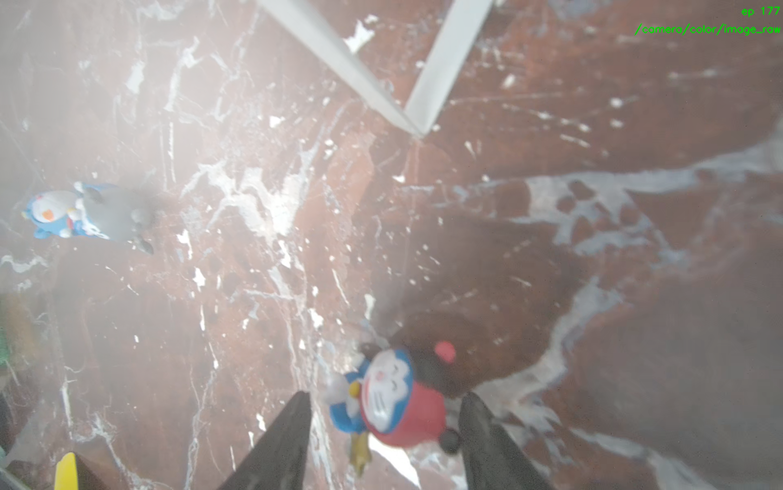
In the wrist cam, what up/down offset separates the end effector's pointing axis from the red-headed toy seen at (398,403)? Up 0.011m
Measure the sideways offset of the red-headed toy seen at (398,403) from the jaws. Right 0.006m
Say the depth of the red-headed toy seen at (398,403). About 0.083m
